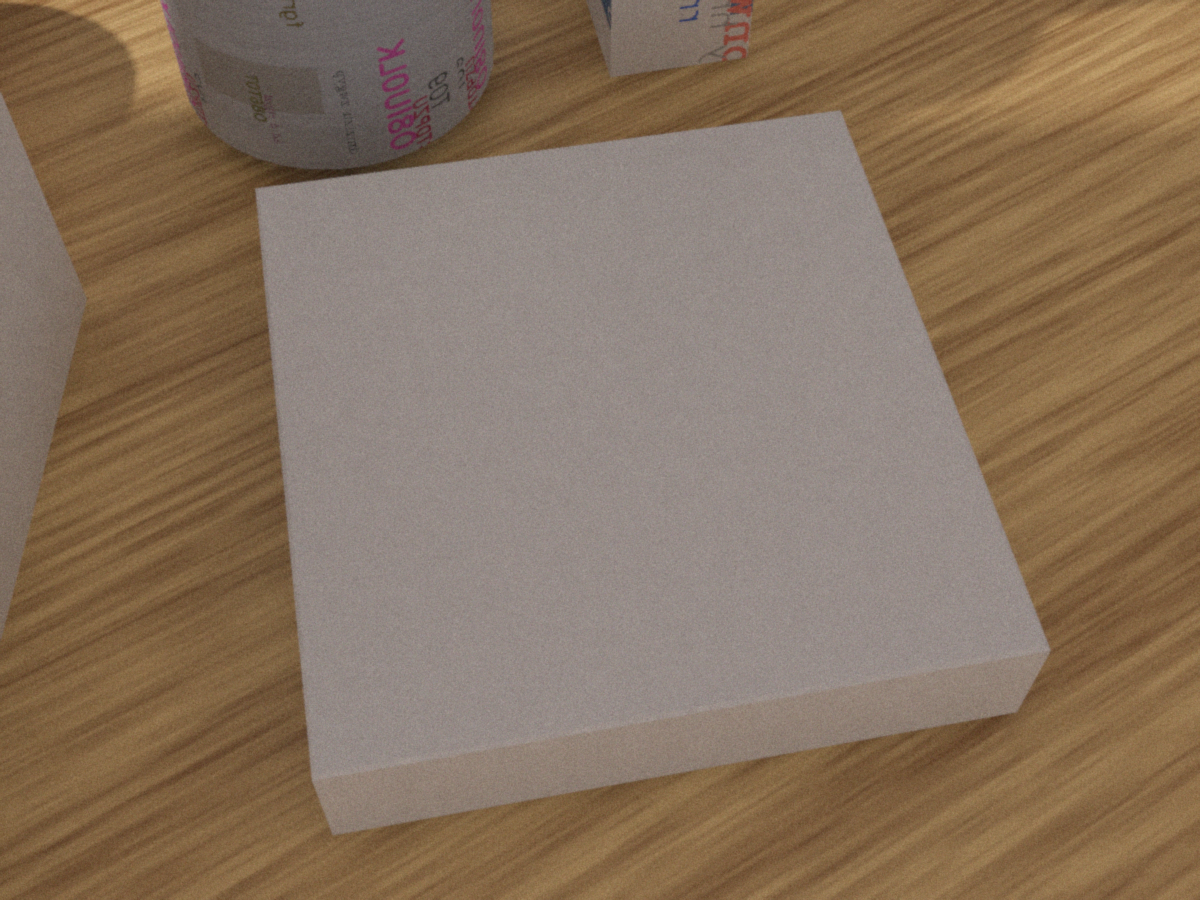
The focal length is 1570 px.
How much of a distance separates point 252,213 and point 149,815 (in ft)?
0.488

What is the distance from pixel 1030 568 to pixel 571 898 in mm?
115

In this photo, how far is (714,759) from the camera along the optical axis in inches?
11.49

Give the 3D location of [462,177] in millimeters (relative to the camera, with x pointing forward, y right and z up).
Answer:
(341, -30, 59)

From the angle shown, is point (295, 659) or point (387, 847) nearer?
point (387, 847)

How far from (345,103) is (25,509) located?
0.114 meters

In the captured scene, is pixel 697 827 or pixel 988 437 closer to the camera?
pixel 697 827

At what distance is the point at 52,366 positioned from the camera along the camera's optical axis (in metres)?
0.336

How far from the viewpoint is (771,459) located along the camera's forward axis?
30.1 centimetres

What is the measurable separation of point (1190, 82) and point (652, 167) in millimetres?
153

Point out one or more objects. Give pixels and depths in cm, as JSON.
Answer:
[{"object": "box", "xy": [620, 472], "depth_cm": 29.9}]

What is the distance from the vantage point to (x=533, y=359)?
31.4 centimetres

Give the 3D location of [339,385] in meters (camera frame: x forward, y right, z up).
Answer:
(0.310, -0.052, 0.013)

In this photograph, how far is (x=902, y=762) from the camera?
0.973 feet

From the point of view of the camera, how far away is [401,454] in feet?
0.987

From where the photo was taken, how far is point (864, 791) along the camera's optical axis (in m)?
0.293

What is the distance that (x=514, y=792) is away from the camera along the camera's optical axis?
28.7 cm

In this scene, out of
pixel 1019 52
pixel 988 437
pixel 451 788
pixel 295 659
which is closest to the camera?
pixel 451 788
